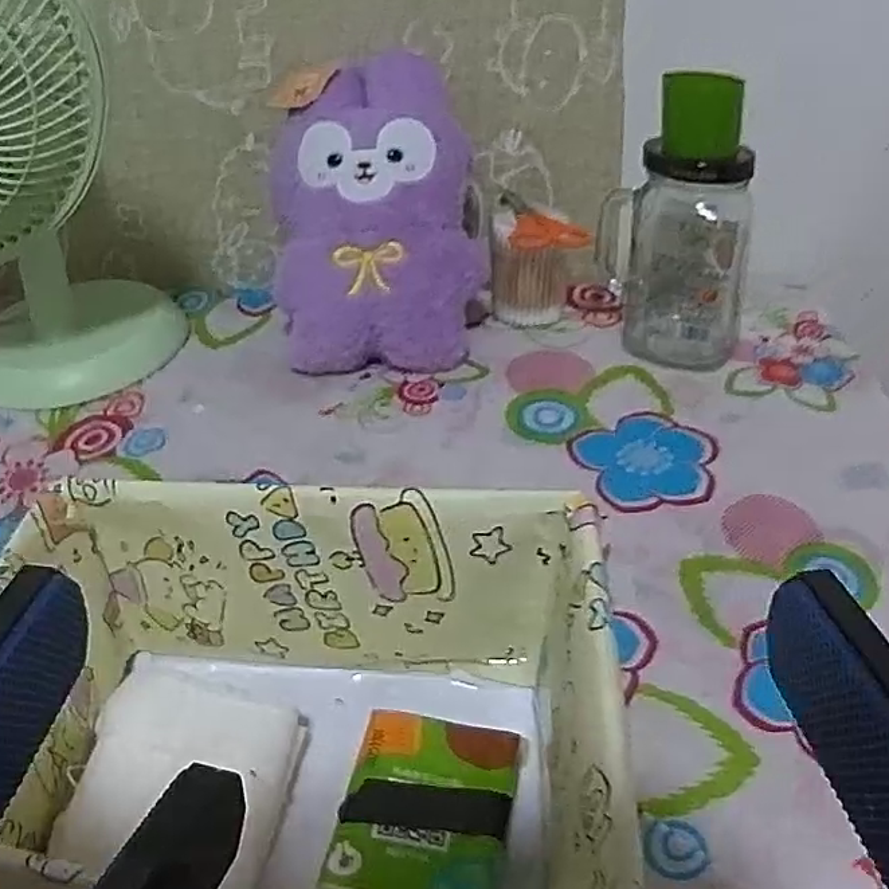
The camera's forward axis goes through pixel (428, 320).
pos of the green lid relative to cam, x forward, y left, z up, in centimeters (45.8, -16.5, 13.8)
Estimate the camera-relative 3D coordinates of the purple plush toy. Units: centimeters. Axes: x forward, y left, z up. (51.7, 2.7, 4.3)
